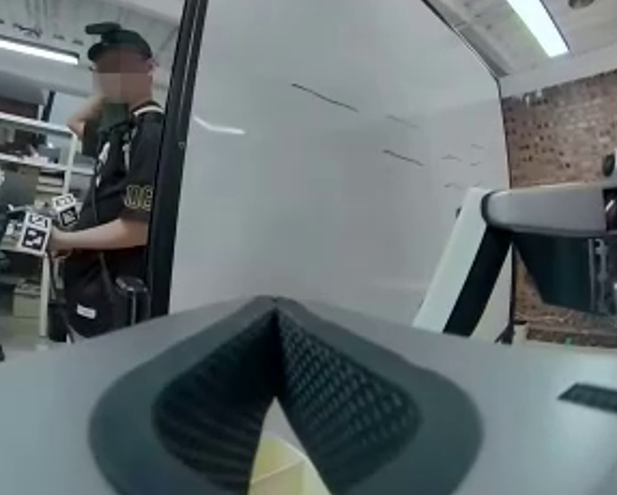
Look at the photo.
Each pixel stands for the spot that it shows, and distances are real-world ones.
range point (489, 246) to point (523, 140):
400.5 cm
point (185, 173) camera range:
27.3 cm
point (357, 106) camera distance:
44.4 cm
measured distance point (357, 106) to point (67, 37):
423.5 cm
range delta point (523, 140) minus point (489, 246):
305.8 cm
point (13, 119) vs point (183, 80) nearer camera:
point (183, 80)
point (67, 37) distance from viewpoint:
264.5 cm
